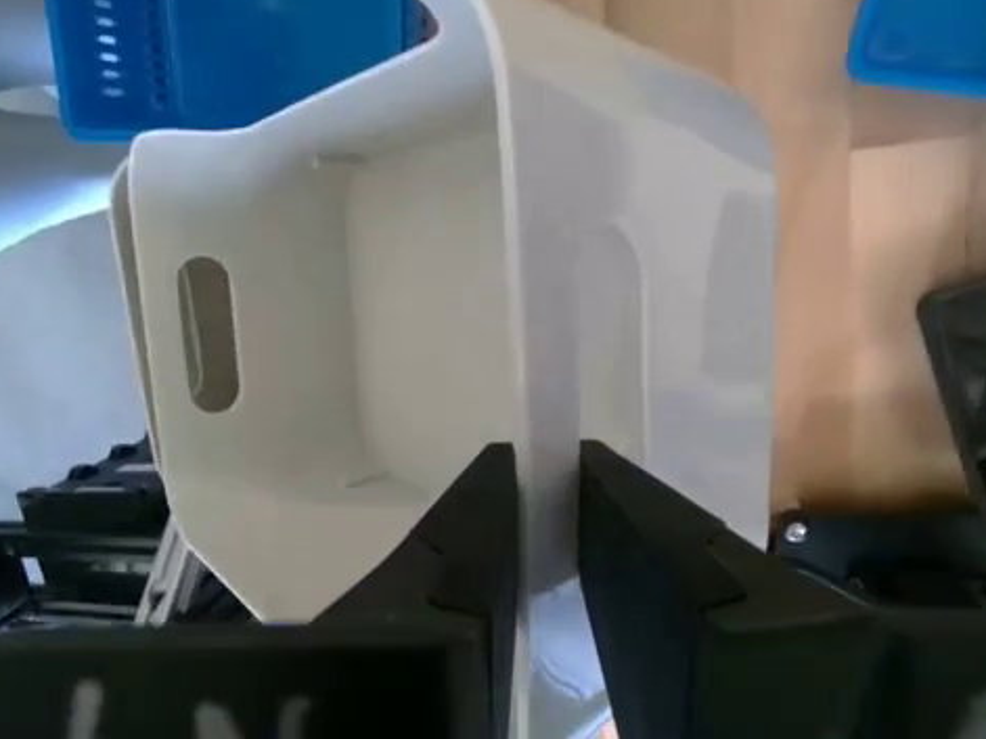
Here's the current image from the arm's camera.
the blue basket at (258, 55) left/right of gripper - left
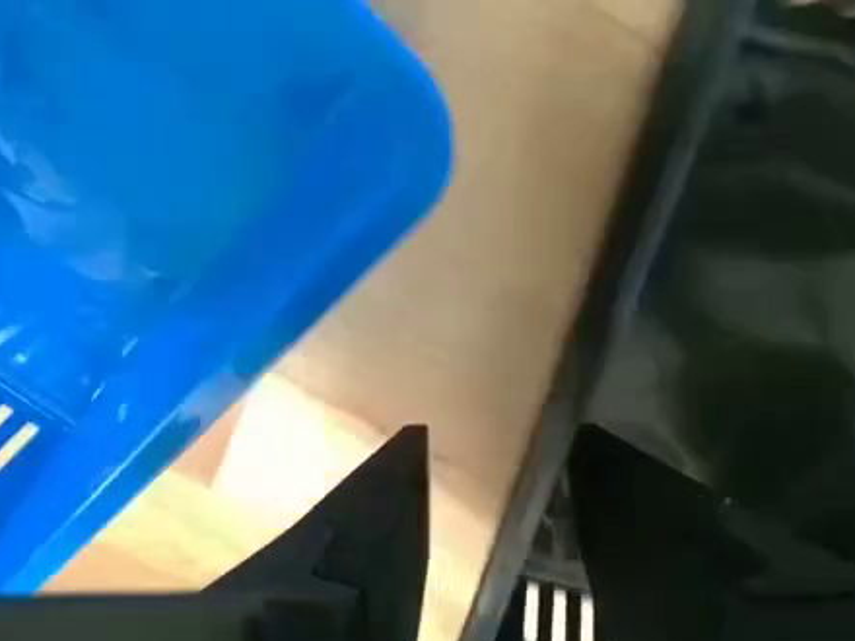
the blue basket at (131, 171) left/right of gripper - left
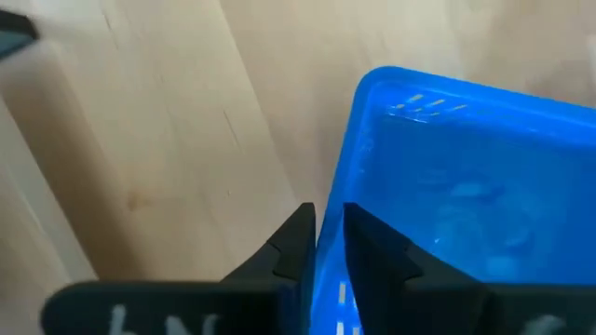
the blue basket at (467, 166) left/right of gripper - right
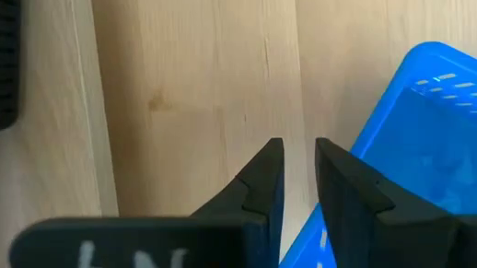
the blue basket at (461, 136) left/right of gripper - right
